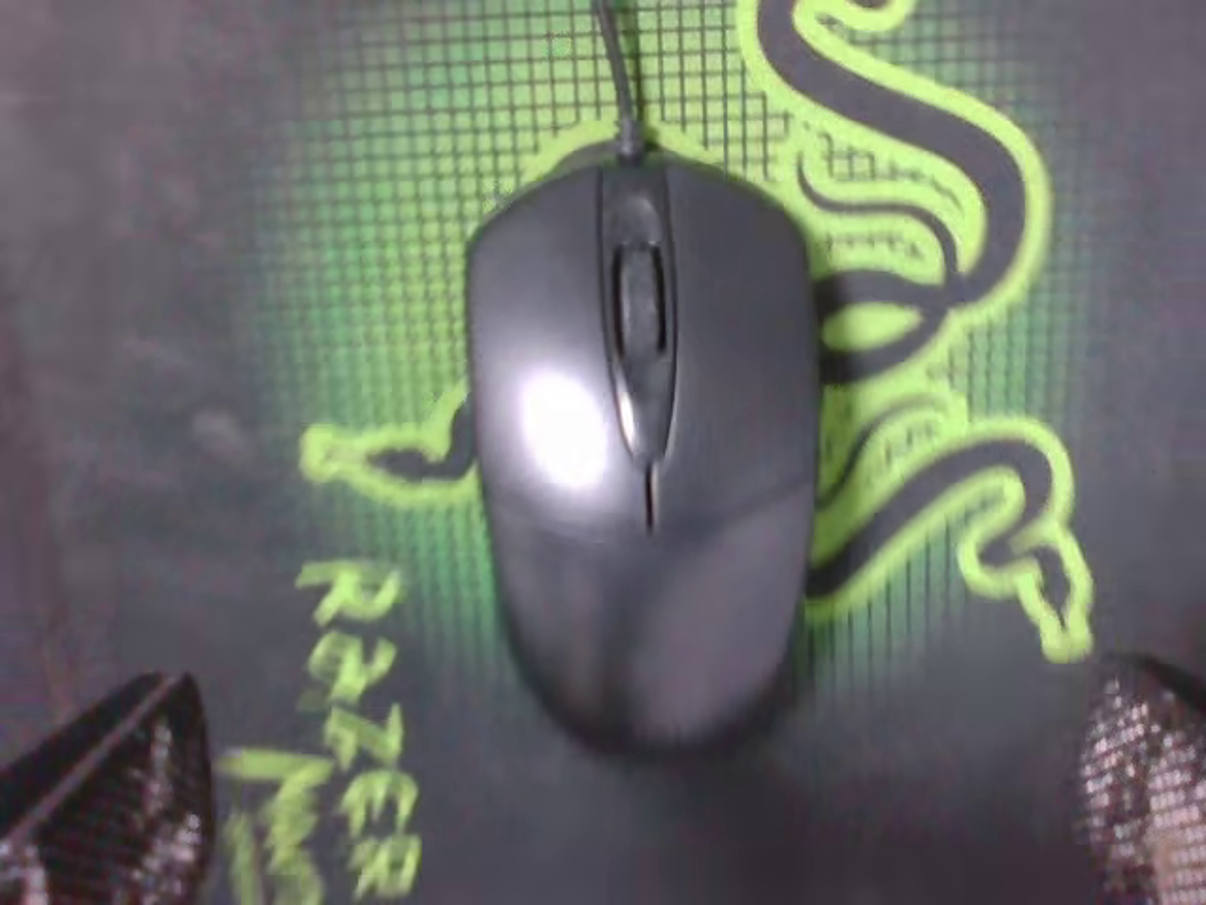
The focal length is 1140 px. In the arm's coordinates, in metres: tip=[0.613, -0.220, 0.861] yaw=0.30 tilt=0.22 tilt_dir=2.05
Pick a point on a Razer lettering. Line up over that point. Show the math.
Razer lettering: at (379, 738)
Going straight down, the gripper lands at: (624, 571)
Offset right in the picture ≈ -0.047 m
Offset up in the picture ≈ -0.045 m
Picture right, in the arm's axes = (cos(yaw), sin(yaw)) = (cos(0.30), sin(0.30)) = (0.955, 0.296)
Picture up, in the arm's axes = (-sin(yaw), cos(yaw)) = (-0.296, 0.955)
Move = offset right × picture right + offset up × picture up = -0.047 × (0.955, 0.296) + (-0.045) × (-0.296, 0.955) = (-0.032, -0.057) m
Goal = tip + move = (0.613, -0.220) + (-0.032, -0.057) = (0.581, -0.277) m
Distance to move = √((-0.032)² + (-0.057)²) = 0.065 m
Already lined up (within 0.02 m)? 0.065 ≥ 0.02, so no
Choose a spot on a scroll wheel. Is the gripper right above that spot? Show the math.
Scroll wheel: at (641, 304)
Going straight down, the gripper lands at: (624, 571)
Offset right in the picture ≈ 0.003 m
Offset up in the picture ≈ 0.042 m
Picture right, in the arm's axes = (cos(yaw), sin(yaw)) = (cos(0.30), sin(0.30)) = (0.955, 0.296)
Picture up, in the arm's axes = (-sin(yaw), cos(yaw)) = (-0.296, 0.955)
Move = offset right × picture right + offset up × picture up = 0.003 × (0.955, 0.296) + 0.042 × (-0.296, 0.955) = (-0.010, 0.041) m
Goal = tip + move = (0.613, -0.220) + (-0.010, 0.041) = (0.603, -0.179) m
Distance to move = √((-0.010)² + 0.041²) = 0.042 m
Lined up (within 0.02 m)? 0.042 ≥ 0.02, so no
